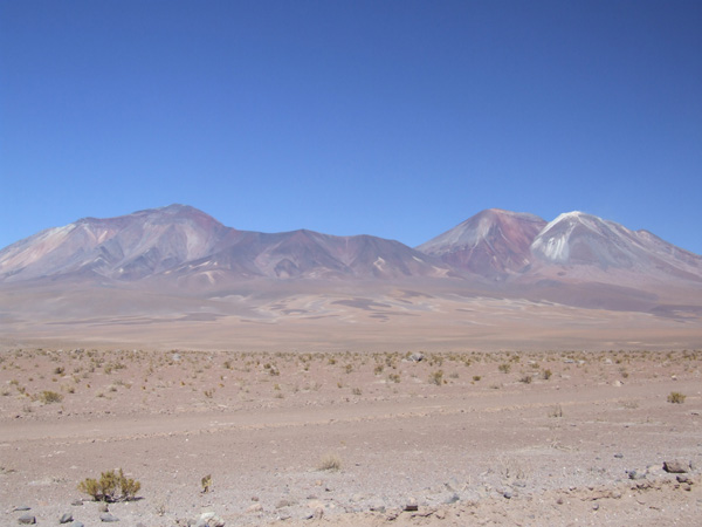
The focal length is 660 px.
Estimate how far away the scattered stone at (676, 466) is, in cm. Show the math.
Opposite edges: (662, 467), (689, 467)
Physical size ~ 36.9 cm
Apparent size = 689 - 662 = 27 px
Distance from the camera = focal length * physical size / apparent size = 660 * 36.9 / 27 = 902.0 cm
